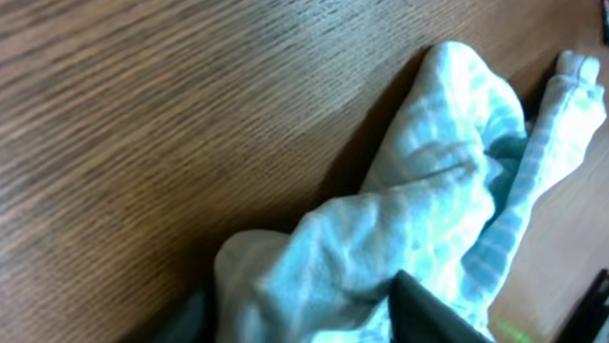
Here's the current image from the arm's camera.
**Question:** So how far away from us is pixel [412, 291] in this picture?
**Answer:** 77 millimeters

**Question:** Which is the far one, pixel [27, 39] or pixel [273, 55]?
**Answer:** pixel [273, 55]

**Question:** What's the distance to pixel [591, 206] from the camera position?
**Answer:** 322 millimeters

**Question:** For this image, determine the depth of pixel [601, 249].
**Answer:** 396 millimeters

